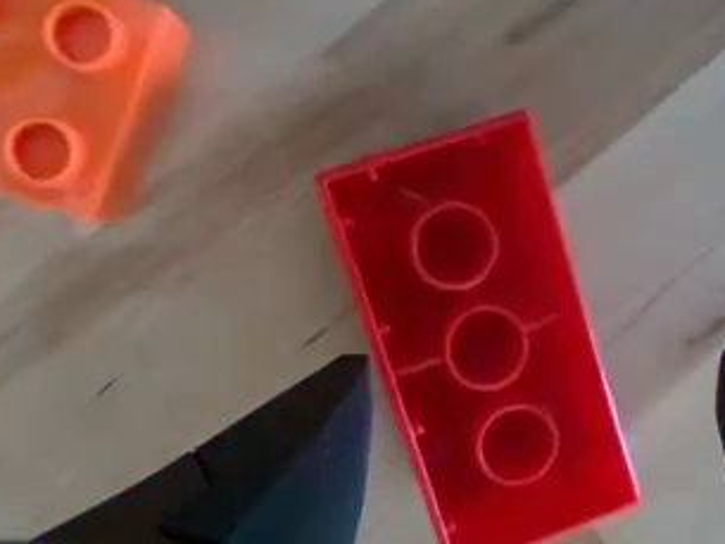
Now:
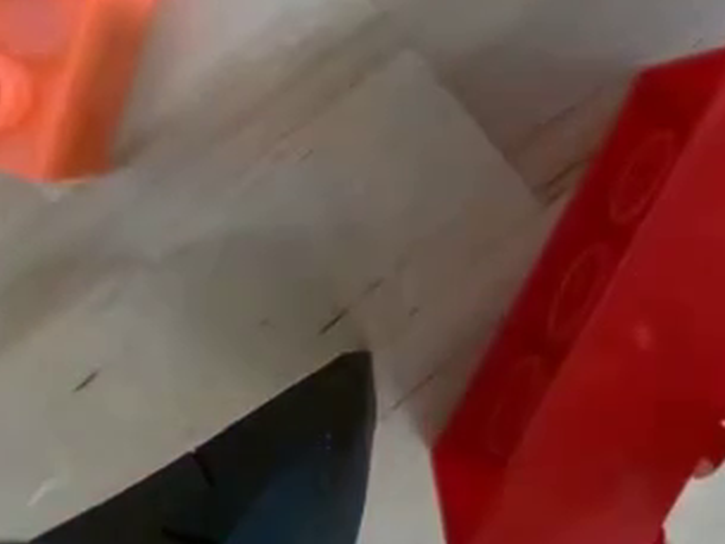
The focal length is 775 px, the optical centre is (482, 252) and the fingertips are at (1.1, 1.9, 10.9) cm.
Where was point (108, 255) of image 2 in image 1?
[130, 280]
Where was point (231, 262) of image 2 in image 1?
[231, 286]
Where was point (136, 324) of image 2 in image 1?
[150, 339]
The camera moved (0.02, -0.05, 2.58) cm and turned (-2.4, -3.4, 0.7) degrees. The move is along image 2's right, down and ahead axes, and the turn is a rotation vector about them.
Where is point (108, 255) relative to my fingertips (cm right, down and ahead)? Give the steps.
Match in image 1: (130, 280)
Lens distortion: small
Without the rotation = (130, 280) rotated by (2.4, 3.4, -0.7) degrees = (184, 251)
Shift in x = 184 - 108 = 76 px
Pixels from centre = 184 - 482 = -298 px
Depth = (focal length * move right - pixels from centre * move ahead) / shift = (775 * 0.02 - (-298) * 2.58) / 76 = (15.5 - (-768.84)) / 76 = 784.34 / 76 = 10.3 cm
Right of the camera = (x - centre x) * depth / focal length = (108 - 482) * 10.3 / 775 = -5.0 cm
Down from the camera = (y - centre y) * depth / focal length = (255 - 252) * 10.3 / 775 = 0.0 cm
Offset = (right, down, depth) - fingertips = (-5.0, 0.0, 10.3) - (1.1, 1.9, 10.9) = (-6.1, -1.9, -0.6) cm
Between the fingers? no
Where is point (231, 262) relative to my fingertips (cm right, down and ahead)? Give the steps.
Match in image 1: (231, 286)
Lens distortion: small
Without the rotation = (231, 286) rotated by (2.4, 3.4, -0.7) degrees = (281, 256)
Shift in x = 281 - 231 = 50 px
Pixels from centre = 281 - 482 = -201 px
Depth = (focal length * move right - pixels from centre * move ahead) / shift = (775 * 0.02 - (-201) * 2.58) / 50 = (15.5 - (-518.58)) / 50 = 534.08 / 50 = 10.7 cm
Right of the camera = (x - centre x) * depth / focal length = (231 - 482) * 10.7 / 775 = -3.5 cm
Down from the camera = (y - centre y) * depth / focal length = (262 - 252) * 10.7 / 775 = 0.1 cm
Offset = (right, down, depth) - fingertips = (-3.5, 0.1, 10.7) - (1.1, 1.9, 10.9) = (-4.6, -1.8, -0.2) cm
Between the fingers? maybe
